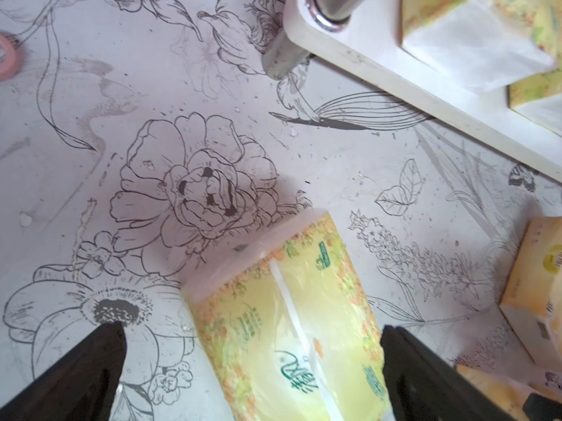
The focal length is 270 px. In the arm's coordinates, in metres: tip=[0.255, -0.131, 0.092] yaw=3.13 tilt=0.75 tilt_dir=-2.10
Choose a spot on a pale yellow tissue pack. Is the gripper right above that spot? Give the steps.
Pale yellow tissue pack: pixel (289, 333)
Where the gripper would land: (220, 312)
Gap right in the picture ≈ 0.039 m
Gap up in the picture ≈ -0.015 m
Picture right, in the arm's axes = (cos(yaw), sin(yaw)) = (cos(3.13), sin(3.13)) = (-1.000, 0.012)
Picture up, in the arm's axes = (-sin(yaw), cos(yaw)) = (-0.012, -1.000)
Move = gap right × picture right + gap up × picture up = 0.039 × (-1.000, 0.012) + (-0.015) × (-0.012, -1.000) = (-0.039, 0.015) m
Target = tip + move = (0.255, -0.131) + (-0.039, 0.015) = (0.216, -0.116) m
Length of the move = √((-0.039)² + 0.015²) = 0.042 m
Lined up (within 0.02 m)? 0.042 ≥ 0.02, so no
